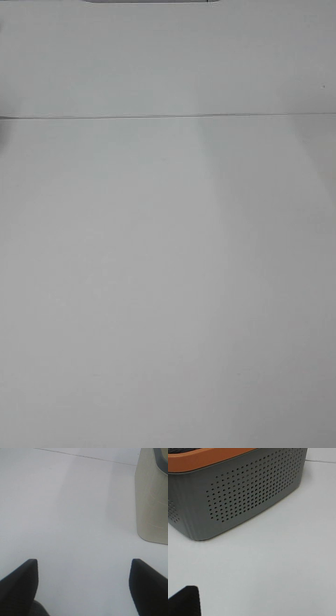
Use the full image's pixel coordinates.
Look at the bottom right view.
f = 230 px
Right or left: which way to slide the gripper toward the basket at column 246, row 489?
Left.
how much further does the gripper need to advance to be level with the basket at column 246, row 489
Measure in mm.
Approx. 353 millimeters.
